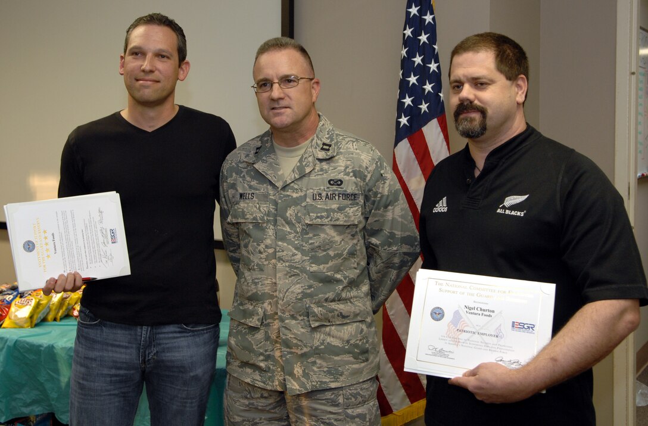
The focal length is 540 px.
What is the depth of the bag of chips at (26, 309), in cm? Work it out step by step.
Edges: (1, 327), (51, 296)
True span ≈ 28.6 cm
Span in pixels = √((51 - 1)² + (327 - 296)²) = 59 px
Distance = focal length · true span / span in pixels = 540 · 28.6 / 59 = 261.8 cm
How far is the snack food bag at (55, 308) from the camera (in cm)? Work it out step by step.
Edges: (62, 292), (49, 321)
True span ≈ 16.0 cm
Span in pixels = √((62 - 49)² + (321 - 292)²) = 32 px
Distance = focal length · true span / span in pixels = 540 · 16.0 / 32 = 270.0 cm
